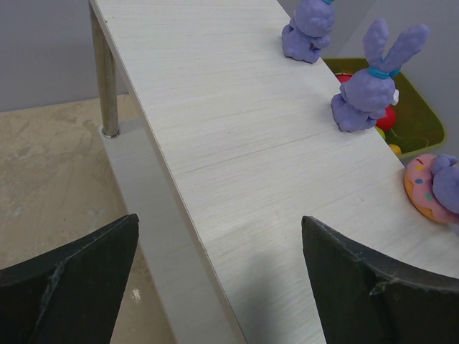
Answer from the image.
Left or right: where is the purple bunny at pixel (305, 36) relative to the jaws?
right

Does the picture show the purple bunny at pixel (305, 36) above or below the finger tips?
above

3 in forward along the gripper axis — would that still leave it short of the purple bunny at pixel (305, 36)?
yep

